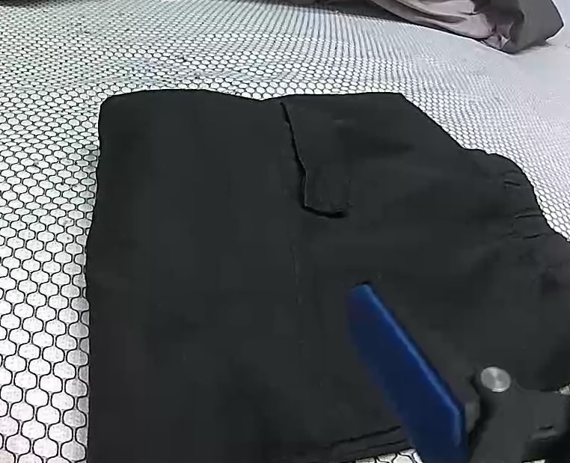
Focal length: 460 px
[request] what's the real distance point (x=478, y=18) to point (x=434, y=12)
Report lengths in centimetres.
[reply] 13.7
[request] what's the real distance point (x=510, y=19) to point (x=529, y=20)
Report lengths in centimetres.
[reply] 4.9
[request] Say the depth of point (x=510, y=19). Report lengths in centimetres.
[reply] 82.9
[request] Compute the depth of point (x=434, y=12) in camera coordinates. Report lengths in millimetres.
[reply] 797
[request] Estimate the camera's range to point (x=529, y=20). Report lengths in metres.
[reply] 0.826
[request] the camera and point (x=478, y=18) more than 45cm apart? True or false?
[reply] true
